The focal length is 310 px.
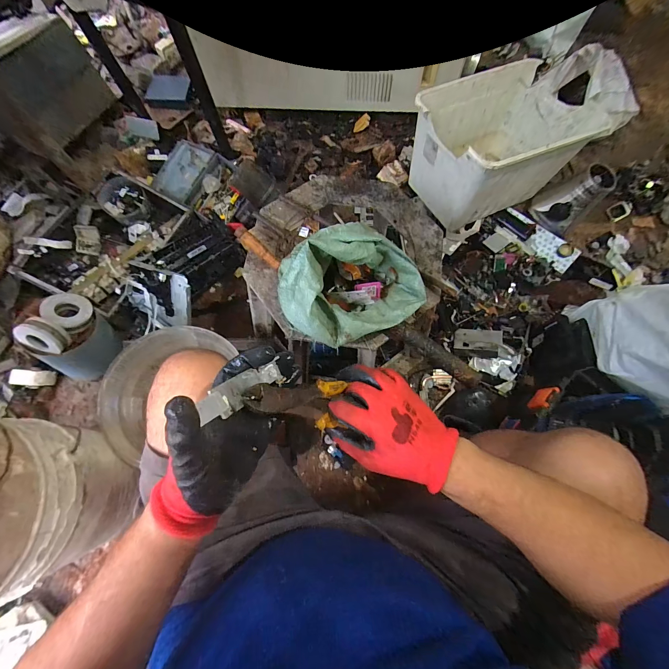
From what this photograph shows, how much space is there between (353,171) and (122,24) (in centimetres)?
121.6

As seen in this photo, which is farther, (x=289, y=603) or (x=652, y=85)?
(x=652, y=85)

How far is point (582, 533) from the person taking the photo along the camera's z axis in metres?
0.283

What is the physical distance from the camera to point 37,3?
3.129 ft

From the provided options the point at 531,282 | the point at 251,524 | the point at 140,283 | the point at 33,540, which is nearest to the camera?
the point at 251,524

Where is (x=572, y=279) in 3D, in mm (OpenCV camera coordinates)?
(762, -176, 980)

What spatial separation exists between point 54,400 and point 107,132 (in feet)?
3.455

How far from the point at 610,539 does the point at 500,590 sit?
0.430 feet

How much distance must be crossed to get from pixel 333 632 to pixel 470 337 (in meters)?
0.763

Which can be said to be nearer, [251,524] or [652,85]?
[251,524]

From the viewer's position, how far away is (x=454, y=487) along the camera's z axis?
30.5 centimetres

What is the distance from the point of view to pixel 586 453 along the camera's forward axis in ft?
1.160

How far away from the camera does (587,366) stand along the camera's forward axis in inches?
28.33

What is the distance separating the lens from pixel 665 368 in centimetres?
57.4

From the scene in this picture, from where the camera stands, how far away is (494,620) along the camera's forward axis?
1.056 feet

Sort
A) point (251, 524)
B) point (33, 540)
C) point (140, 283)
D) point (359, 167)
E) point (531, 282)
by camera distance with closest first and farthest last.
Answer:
1. point (251, 524)
2. point (33, 540)
3. point (140, 283)
4. point (531, 282)
5. point (359, 167)

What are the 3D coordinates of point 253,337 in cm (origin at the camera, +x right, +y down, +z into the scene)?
(-24.6, 1.0, 92.7)

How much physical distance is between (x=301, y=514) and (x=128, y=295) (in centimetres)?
76.4

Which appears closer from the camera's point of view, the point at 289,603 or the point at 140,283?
the point at 289,603

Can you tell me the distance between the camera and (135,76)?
1.240 meters

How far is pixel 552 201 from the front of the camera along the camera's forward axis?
97.0cm

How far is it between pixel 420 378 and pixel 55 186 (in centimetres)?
140.5

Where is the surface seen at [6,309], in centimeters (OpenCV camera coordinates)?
(-105.2, -8.2, 98.1)
